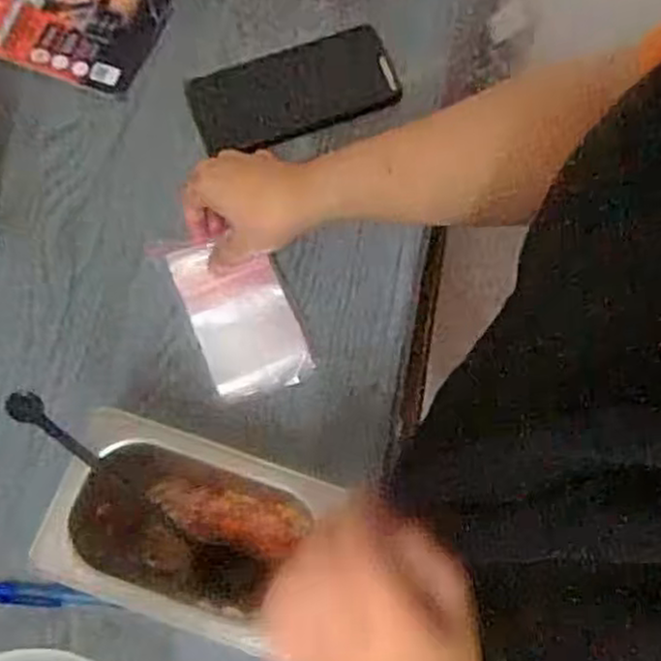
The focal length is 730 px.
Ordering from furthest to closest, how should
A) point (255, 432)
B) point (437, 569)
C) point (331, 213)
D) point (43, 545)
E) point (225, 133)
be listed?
point (225, 133) > point (255, 432) > point (331, 213) > point (43, 545) > point (437, 569)

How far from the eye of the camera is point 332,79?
65.6 centimetres

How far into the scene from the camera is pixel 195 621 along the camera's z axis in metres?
0.42

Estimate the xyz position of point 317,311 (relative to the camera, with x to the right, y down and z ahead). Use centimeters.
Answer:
(-0.7, -1.1, 58.6)

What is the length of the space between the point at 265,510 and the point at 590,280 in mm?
295

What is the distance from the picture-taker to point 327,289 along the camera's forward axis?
1.935 feet

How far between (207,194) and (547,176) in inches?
9.15

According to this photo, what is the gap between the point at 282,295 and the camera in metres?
0.59

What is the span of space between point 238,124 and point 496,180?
27.7 cm

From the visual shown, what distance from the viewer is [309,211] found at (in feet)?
1.65

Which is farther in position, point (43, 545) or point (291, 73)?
point (291, 73)

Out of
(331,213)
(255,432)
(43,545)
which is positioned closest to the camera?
(43,545)

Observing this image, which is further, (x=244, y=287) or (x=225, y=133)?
(x=225, y=133)

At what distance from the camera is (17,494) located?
547mm

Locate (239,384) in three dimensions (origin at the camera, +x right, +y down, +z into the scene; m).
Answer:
(-0.067, 0.045, 0.565)

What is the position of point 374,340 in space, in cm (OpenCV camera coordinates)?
(3.6, 1.1, 57.7)

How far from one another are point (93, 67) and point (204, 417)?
1.078 ft

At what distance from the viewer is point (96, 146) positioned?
2.158ft

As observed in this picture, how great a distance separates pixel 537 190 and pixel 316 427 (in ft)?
0.77

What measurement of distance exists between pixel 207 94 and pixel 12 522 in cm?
37.2

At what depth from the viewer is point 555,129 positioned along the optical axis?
432mm

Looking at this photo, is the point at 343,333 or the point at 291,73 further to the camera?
the point at 291,73

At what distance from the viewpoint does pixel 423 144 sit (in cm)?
46.2
